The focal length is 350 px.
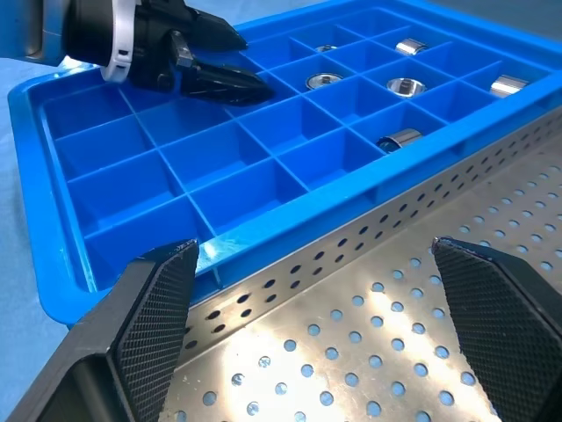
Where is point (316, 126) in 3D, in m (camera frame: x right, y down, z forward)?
(0.031, -0.067, 0.273)

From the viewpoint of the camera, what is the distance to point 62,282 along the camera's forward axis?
0.146 metres

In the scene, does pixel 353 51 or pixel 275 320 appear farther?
pixel 353 51

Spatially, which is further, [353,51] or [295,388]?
[353,51]

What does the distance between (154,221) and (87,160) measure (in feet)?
0.321

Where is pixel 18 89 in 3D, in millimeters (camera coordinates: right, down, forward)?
(-196, -93, 260)

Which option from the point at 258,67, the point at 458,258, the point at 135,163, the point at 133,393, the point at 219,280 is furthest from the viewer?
the point at 258,67

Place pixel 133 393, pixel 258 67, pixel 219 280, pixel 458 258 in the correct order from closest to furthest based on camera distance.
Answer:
pixel 133 393, pixel 458 258, pixel 219 280, pixel 258 67

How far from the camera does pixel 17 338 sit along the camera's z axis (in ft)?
0.697

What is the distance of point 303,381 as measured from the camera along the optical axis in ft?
0.626

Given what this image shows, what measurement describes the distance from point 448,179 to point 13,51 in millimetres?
284

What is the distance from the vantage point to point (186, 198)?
0.669 ft

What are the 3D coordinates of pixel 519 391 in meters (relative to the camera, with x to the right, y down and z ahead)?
(0.047, 0.035, 0.066)

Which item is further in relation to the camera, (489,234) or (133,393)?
(489,234)

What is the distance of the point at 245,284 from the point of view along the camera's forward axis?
0.179 metres

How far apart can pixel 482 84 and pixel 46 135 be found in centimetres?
34.1

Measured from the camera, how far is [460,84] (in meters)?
0.274

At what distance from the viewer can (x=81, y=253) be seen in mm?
168

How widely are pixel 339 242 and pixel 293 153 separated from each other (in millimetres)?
70

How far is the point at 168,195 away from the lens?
25.2 cm

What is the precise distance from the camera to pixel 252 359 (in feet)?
0.650

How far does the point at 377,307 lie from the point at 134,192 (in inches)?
7.07

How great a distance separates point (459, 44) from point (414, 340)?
263 millimetres
